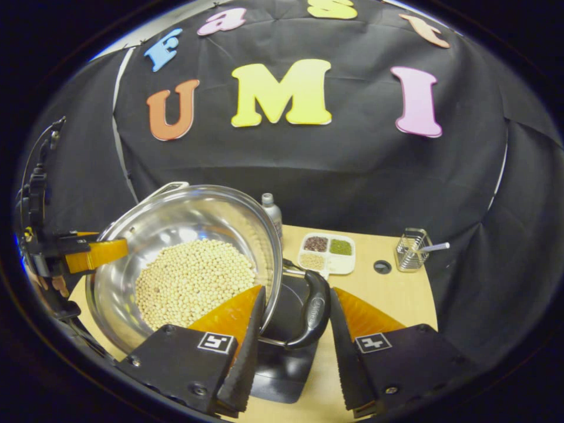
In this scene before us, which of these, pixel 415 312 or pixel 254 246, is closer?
pixel 254 246

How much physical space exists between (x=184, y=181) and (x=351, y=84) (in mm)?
830

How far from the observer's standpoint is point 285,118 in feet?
1.914

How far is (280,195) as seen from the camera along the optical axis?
74.7 centimetres

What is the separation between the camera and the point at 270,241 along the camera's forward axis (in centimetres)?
17.6

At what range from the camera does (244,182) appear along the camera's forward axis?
2.468 feet

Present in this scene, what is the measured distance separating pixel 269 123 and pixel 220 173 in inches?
12.23

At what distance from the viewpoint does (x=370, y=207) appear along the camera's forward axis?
66.3 cm

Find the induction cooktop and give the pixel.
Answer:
(283, 368)

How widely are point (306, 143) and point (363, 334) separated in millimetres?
639

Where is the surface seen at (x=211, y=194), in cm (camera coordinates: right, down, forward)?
(-9.5, -2.7, 24.2)

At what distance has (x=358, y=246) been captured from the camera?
0.537 m

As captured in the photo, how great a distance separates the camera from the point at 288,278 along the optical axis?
1.348 feet

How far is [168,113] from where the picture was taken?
2.021 feet

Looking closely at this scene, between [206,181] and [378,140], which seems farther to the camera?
[206,181]

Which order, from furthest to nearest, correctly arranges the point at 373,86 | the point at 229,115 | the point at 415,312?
the point at 229,115
the point at 373,86
the point at 415,312

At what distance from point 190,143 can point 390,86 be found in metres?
0.802

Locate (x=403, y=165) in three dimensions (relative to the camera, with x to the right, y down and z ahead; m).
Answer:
(0.411, -0.183, 0.534)
